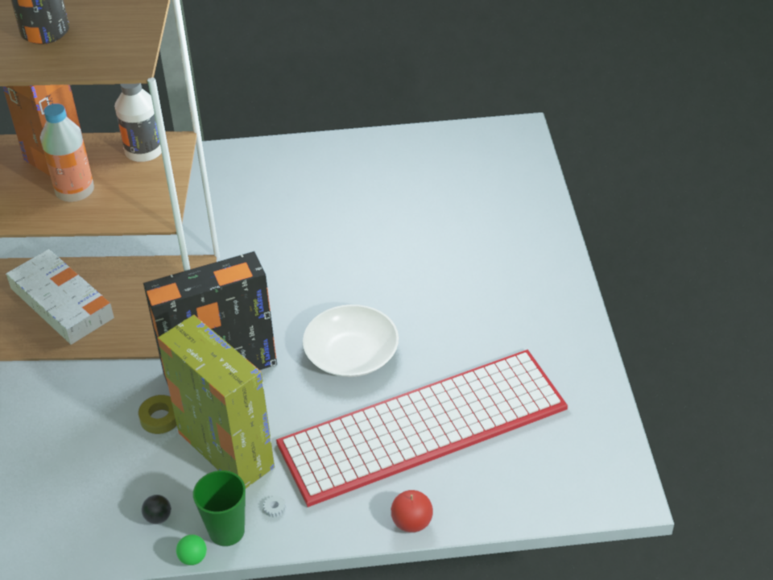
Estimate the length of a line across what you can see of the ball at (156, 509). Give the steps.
Physical size: about 4.2 cm
Endpoints: (141, 509), (171, 509)
Size in pixels = 171 - 141 = 30 px
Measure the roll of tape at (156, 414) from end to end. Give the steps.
Physical size: about 5.4 cm
Endpoints: (139, 418), (173, 411)
Size in pixels = sqrt((173 - 139)^2 + (418 - 411)^2) = 35 px
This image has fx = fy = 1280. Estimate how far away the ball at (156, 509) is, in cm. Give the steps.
Distance = focal length * physical size / size in pixels = 1280 * 4.2 / 30 = 179.2 cm
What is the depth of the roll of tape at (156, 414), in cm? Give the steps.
Distance = focal length * physical size / size in pixels = 1280 * 5.4 / 35 = 197.5 cm
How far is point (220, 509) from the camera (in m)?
1.844
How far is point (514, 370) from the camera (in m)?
2.023
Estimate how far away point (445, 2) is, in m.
3.985
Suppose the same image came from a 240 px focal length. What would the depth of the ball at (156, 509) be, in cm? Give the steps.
Distance = focal length * physical size / size in pixels = 240 * 4.2 / 30 = 33.6 cm
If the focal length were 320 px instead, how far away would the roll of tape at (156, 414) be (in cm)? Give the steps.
Distance = focal length * physical size / size in pixels = 320 * 5.4 / 35 = 49.4 cm
